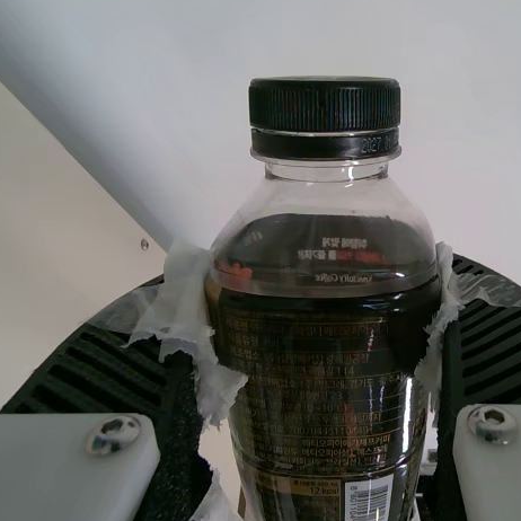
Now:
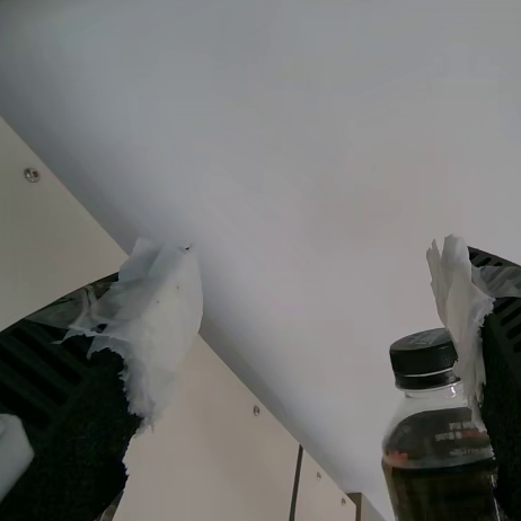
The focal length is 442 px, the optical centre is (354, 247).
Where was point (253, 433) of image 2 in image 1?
[135, 263]
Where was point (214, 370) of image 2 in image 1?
[80, 187]
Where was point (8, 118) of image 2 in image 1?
out of view
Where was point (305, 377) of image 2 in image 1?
[196, 207]
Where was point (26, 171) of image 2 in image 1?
out of view
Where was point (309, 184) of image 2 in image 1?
out of view
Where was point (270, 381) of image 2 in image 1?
[156, 211]
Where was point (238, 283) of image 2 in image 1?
[103, 79]
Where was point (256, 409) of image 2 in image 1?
[138, 238]
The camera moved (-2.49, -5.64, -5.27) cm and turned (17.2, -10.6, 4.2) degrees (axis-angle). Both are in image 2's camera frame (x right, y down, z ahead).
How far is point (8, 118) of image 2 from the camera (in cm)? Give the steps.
Same point in image 1: out of view, so can't triangulate
Depth by eye ≈ 40.6 cm
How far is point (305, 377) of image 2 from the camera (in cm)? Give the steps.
Same point in image 1: (196, 207)
Lens distortion: small
Corrected for the turn = (196, 207) rotated by (-17.2, 10.6, -4.2) degrees = (284, 349)
Shift in y = 349 - 377 = -28 px
Pixels from centre = 349 - 247 = 102 px
Depth = (focal length × move down - pixels from centre × move ahead) / shift = (442 × (-5.64) - 102 × (-5.27)) / (-28) = (-2492.88 - (-537.54)) / (-28) = -1955.34 / (-28) = 69.8 cm
